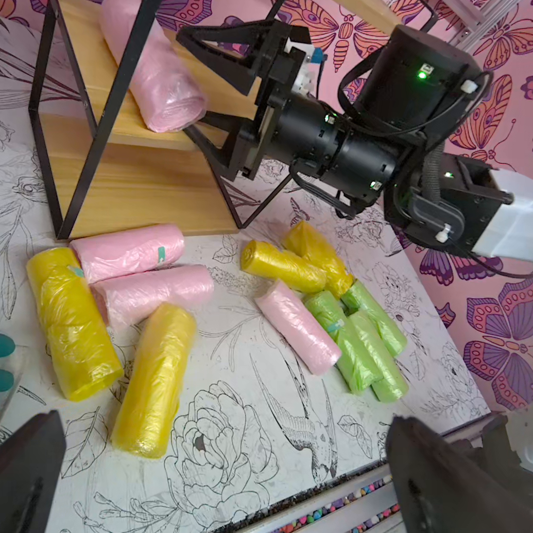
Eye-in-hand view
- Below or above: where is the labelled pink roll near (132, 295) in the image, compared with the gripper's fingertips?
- above
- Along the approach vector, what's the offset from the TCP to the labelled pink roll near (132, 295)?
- 24.5 cm
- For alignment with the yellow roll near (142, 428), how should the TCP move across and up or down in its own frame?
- left: 7.8 cm; down: 20.0 cm
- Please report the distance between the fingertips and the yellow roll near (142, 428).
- 26.0 cm
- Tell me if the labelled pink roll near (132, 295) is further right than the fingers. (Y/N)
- N
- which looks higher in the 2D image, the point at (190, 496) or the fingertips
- the fingertips
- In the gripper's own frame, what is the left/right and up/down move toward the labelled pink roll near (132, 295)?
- left: 10.2 cm; down: 13.1 cm
